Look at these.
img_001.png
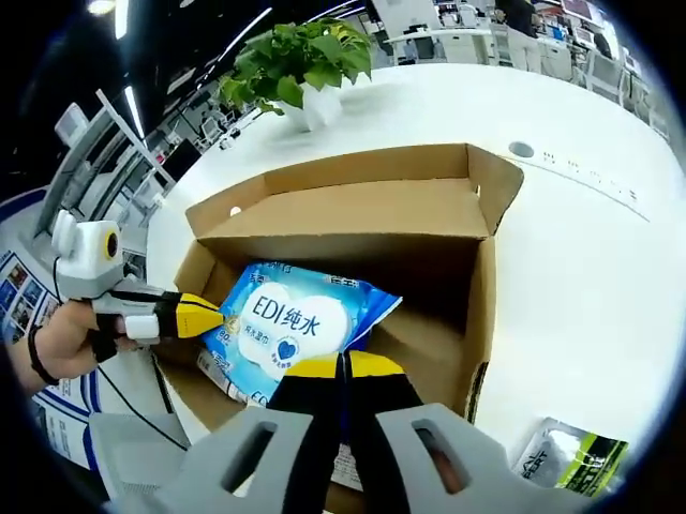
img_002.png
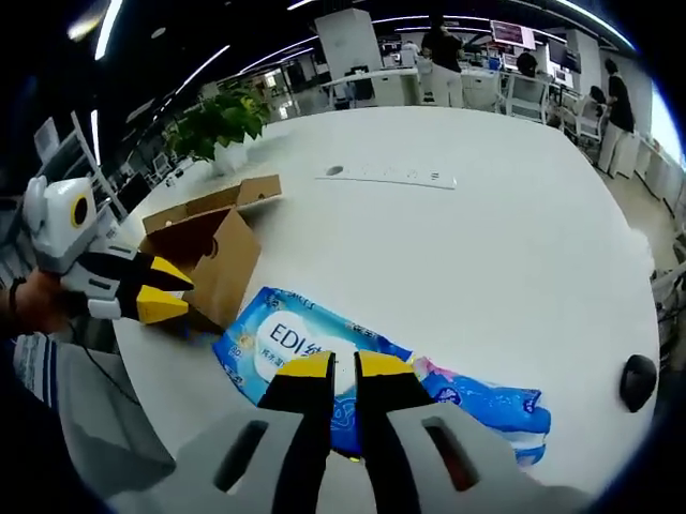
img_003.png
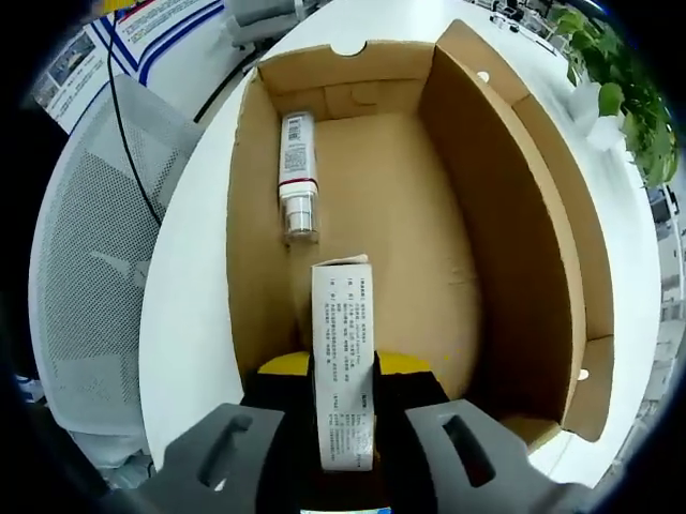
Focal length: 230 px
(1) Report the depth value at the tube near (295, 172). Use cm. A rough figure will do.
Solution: 16 cm
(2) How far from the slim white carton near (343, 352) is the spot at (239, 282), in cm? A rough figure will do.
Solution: 5 cm
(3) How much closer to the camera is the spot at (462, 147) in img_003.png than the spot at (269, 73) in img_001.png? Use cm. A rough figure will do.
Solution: 18 cm
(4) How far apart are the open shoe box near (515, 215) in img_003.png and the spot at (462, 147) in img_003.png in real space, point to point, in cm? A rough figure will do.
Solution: 7 cm
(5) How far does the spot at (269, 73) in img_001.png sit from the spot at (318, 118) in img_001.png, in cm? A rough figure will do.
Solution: 17 cm
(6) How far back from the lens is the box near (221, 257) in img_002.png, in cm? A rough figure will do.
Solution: 26 cm
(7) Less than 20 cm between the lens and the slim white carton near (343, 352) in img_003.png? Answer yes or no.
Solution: Yes
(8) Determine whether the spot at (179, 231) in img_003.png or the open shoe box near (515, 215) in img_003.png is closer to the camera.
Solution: The open shoe box near (515, 215) in img_003.png
